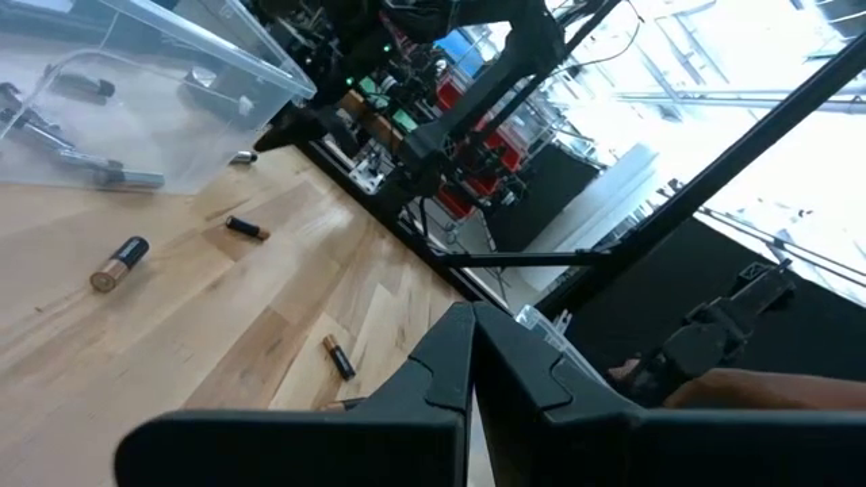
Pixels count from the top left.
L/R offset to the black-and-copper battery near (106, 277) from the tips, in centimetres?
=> Left: 21.3 centimetres
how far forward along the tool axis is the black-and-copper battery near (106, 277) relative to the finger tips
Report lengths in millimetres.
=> Approximately 146 millimetres
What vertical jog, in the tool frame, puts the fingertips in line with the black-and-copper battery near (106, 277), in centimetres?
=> Down: 5.3 centimetres
